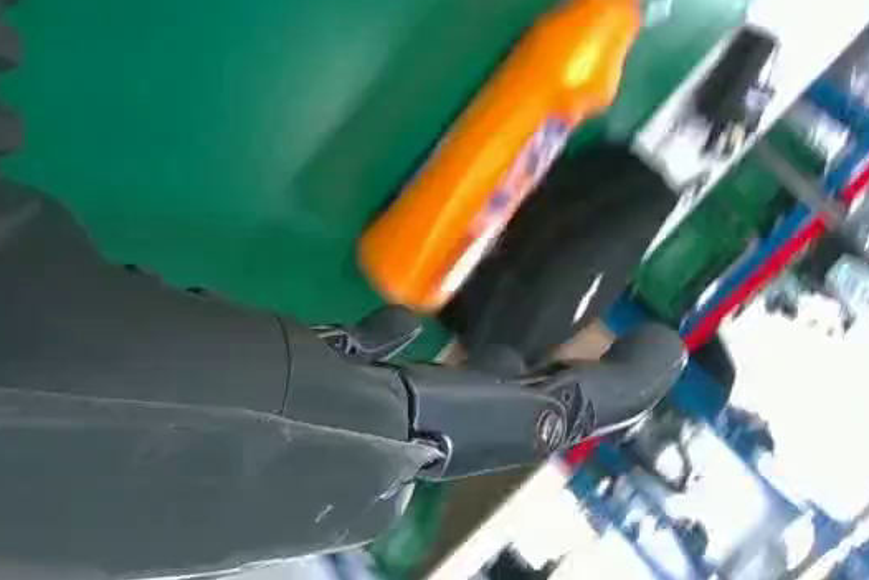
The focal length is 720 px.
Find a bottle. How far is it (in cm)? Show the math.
Location: (552, 85)
Edges: (470, 106), (546, 170)
Apparent size = sqrt((546 - 470)^2 + (170 - 106)^2) = 99 px
Physical size: about 7.1 cm
Depth = focal length * physical size / apparent size = 720 * 7.1 / 99 = 51.6 cm
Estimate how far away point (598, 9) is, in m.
0.48
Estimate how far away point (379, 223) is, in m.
0.54
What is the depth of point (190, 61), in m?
0.34
